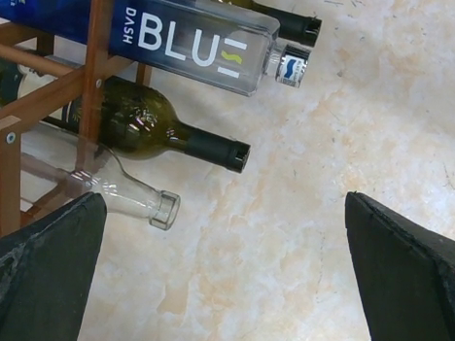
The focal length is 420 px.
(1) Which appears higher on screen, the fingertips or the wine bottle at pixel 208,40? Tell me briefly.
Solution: The wine bottle at pixel 208,40 is higher in the camera image.
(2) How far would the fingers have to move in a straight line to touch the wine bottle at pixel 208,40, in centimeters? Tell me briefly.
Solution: From the fingertips, the distance to the wine bottle at pixel 208,40 comes to 22.2 cm.
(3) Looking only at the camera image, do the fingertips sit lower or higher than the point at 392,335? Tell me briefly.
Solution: In the camera image, the fingertips appear higher than the point at 392,335.
